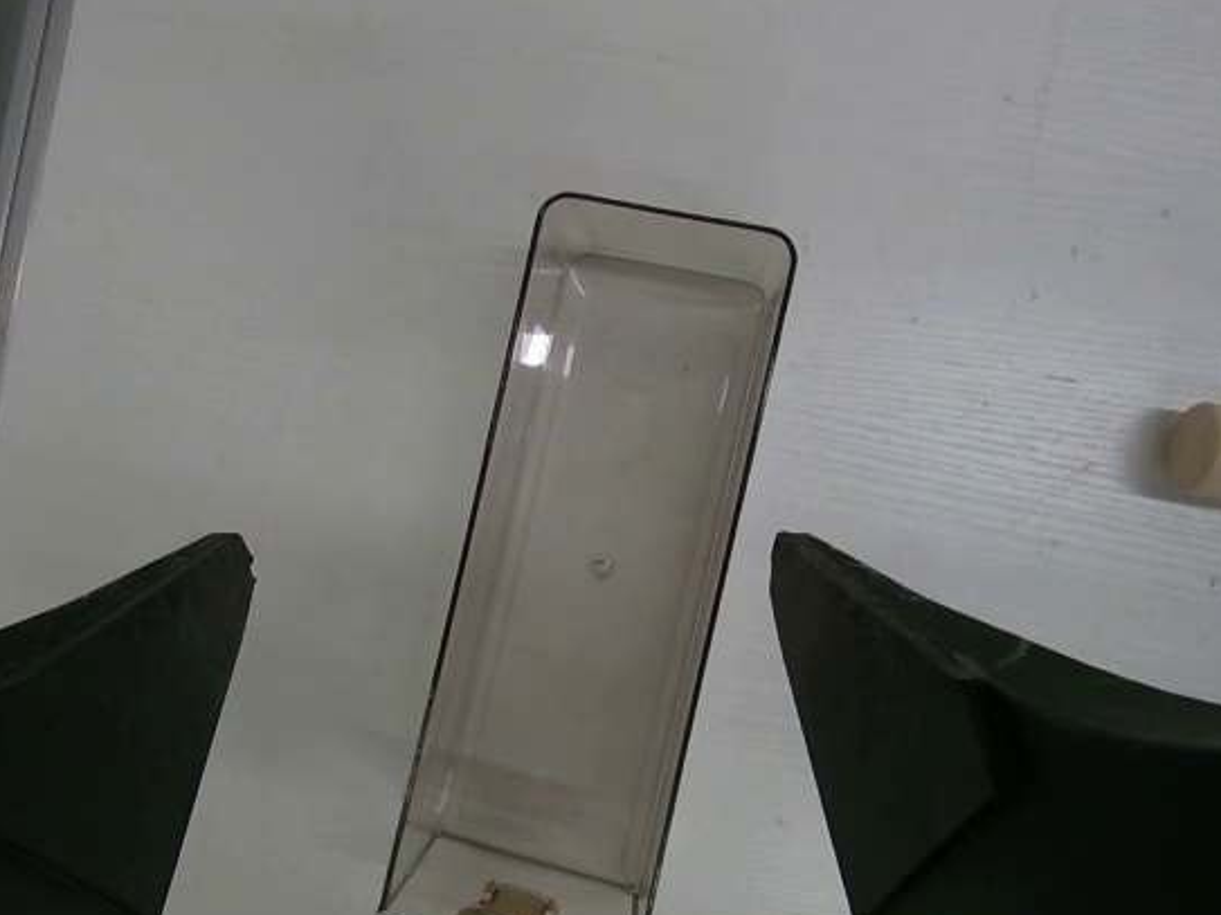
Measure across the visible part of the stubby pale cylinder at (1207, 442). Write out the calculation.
Actual size ≈ 2.9 cm
Opposite edges: (1207, 403), (1207, 497)
Apparent size = 497 - 403 = 94 px
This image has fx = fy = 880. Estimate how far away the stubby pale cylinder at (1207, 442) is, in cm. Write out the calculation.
Depth = focal length · actual size / apparent size = 880 · 2.9 / 94 = 27.1 cm
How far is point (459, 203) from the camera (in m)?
0.33
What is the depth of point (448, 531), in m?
0.33
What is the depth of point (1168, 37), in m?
0.30
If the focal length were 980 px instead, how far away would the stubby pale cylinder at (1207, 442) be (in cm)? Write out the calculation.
Depth = focal length · actual size / apparent size = 980 · 2.9 / 94 = 30.2 cm
